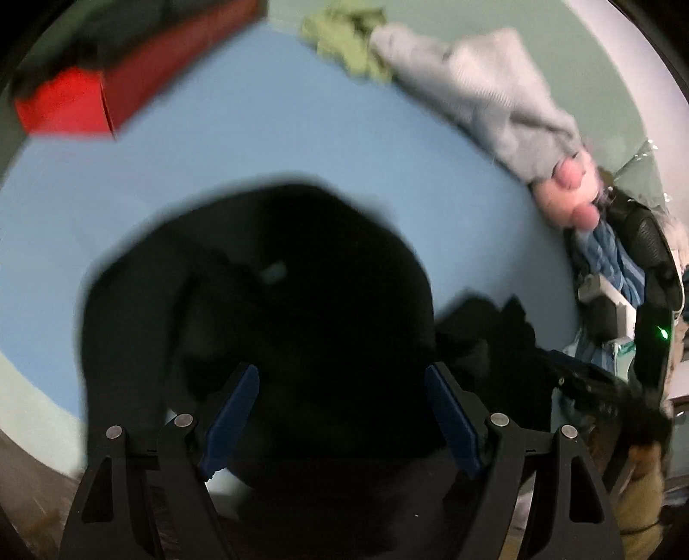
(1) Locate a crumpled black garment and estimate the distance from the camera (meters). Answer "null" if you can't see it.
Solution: (x=275, y=301), 0.167 meters
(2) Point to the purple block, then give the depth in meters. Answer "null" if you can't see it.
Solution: null
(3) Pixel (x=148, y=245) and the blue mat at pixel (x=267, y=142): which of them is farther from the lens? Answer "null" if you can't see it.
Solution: blue mat at pixel (x=267, y=142)
